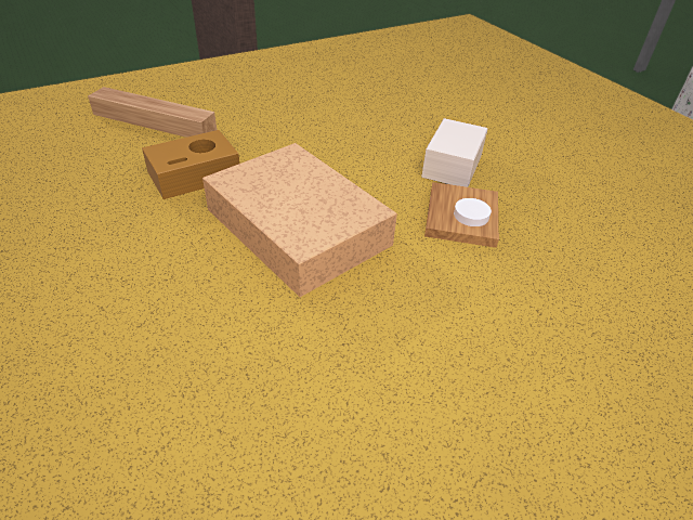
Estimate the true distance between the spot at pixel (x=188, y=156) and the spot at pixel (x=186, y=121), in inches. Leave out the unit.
2.9
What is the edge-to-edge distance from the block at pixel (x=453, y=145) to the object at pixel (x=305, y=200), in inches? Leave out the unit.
3.2
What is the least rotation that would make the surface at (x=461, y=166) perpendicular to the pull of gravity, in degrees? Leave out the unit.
90
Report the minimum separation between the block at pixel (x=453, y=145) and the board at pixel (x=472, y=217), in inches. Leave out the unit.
0.3
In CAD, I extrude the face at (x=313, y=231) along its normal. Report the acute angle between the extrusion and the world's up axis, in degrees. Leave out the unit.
0
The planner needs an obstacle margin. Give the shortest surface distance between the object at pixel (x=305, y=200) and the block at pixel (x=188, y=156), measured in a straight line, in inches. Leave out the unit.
0.9
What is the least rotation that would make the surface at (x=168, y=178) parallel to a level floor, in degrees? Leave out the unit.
89
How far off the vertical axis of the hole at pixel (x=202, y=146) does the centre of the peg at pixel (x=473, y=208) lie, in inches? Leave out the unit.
8.8
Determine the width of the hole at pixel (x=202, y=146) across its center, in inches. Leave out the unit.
0.9
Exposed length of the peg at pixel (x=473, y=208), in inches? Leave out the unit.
0.3
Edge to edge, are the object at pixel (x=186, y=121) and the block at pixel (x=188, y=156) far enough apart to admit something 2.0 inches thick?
No
